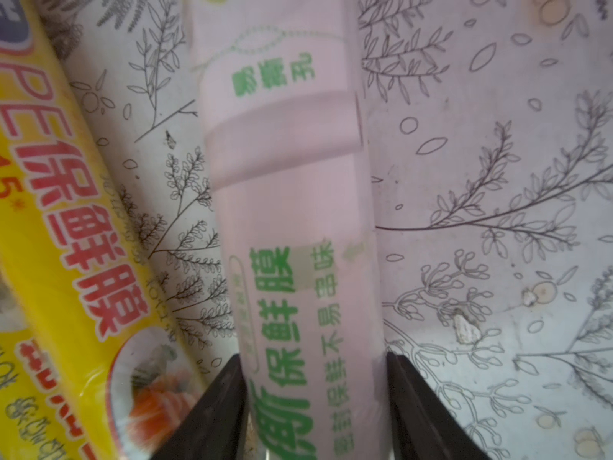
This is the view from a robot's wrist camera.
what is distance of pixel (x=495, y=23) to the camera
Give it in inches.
3.2
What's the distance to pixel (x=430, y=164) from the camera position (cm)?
9.4
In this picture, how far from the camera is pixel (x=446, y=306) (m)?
0.104
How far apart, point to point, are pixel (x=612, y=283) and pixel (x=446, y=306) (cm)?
5.9
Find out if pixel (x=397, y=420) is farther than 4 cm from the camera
Yes
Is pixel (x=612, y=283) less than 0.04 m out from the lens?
No
